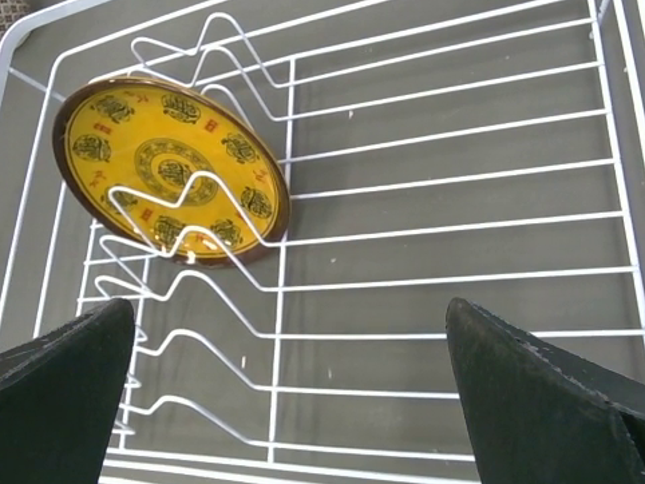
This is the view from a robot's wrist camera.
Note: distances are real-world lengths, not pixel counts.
The straight-line distance between pixel column 371, row 313 and pixel column 93, row 189 is 8 inches.
From where the picture was taken, pixel column 371, row 313 is about 13 inches away.
Looking at pixel column 581, row 425 and pixel column 93, row 189, the one further back is pixel column 93, row 189.
The z-distance from the camera to pixel column 246, row 435 is 13 inches.
The camera's distance to pixel column 15, row 322 is greater than its distance to pixel column 79, row 8 by 4 inches.
